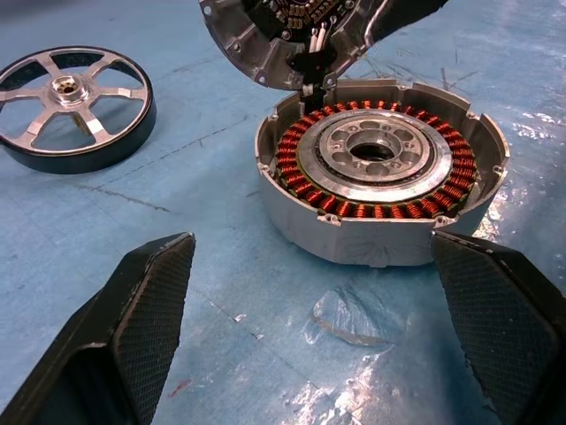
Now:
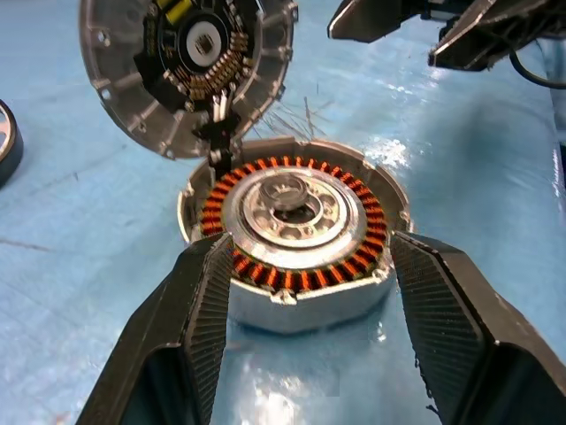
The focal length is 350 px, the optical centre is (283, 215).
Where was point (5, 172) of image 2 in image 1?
[140, 137]
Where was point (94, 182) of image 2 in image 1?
[216, 150]
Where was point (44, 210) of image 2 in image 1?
[171, 173]
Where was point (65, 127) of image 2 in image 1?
[193, 98]
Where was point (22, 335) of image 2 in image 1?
hidden
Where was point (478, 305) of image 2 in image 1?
on the gripper
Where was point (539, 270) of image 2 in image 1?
out of view
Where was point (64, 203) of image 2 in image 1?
[188, 168]
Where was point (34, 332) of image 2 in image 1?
hidden
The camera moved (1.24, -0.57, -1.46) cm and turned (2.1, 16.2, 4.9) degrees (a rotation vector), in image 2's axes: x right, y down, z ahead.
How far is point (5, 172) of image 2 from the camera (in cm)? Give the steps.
Same point in image 1: (140, 137)
Lens distortion: too large to triangulate
Estimated depth ≈ 18.3 cm
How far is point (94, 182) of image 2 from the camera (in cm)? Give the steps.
Same point in image 1: (216, 150)
Lens distortion: small
Corrected for the turn = (216, 150) rotated by (-2.1, -16.2, -4.9) degrees = (100, 168)
Parallax in y = 168 - 182 = -14 px
Pixels from centre = 168 - 215 = -47 px
Depth = (focal length * move down - pixels from centre * move ahead) / parallax = (350 * (-0.57) - (-47) * (-1.46)) / (-14) = (-199.5 - 68.62) / (-14) = -268.12 / (-14) = 19.2 cm
